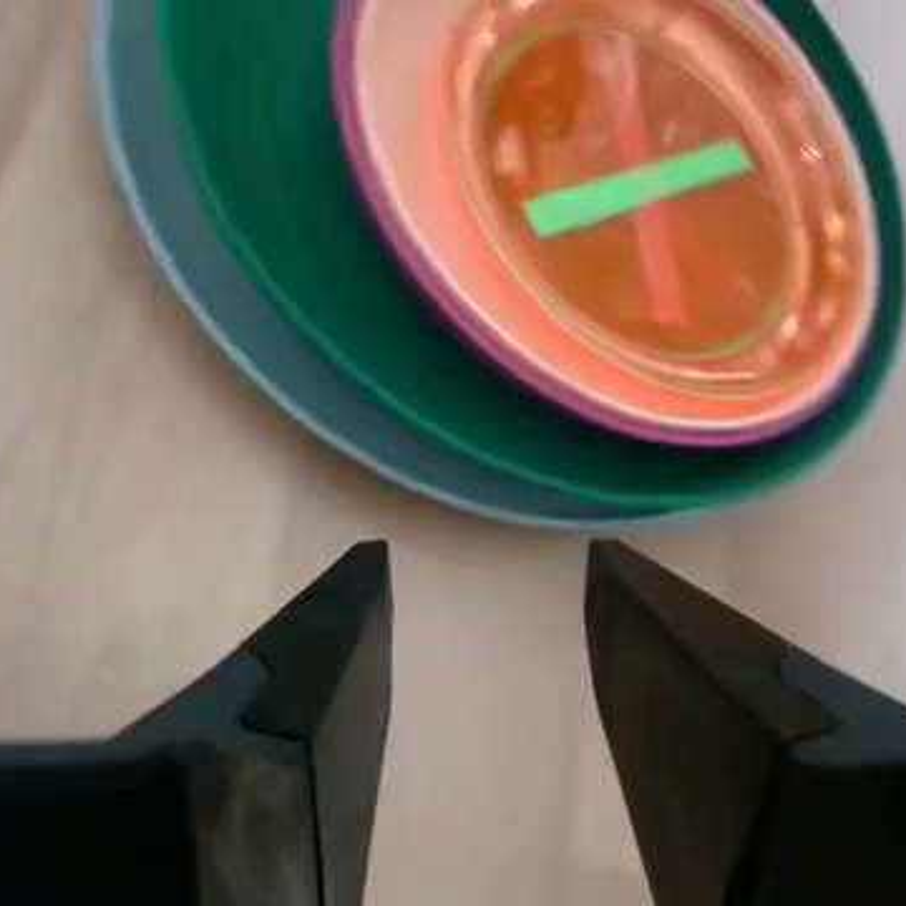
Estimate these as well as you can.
Say whether the dark green plate near (x=247, y=46) is less than 40 centimeters from the pincer tips. (Y/N) Answer: Y
How does the arm need to move the fingertips, in the gripper frame, to reach the translucent orange plate near (x=600, y=139) in cm? Tell me briefly. Answer: Move 4.6 centimeters to the right, 5.9 centimeters up and 17.5 centimeters forward.
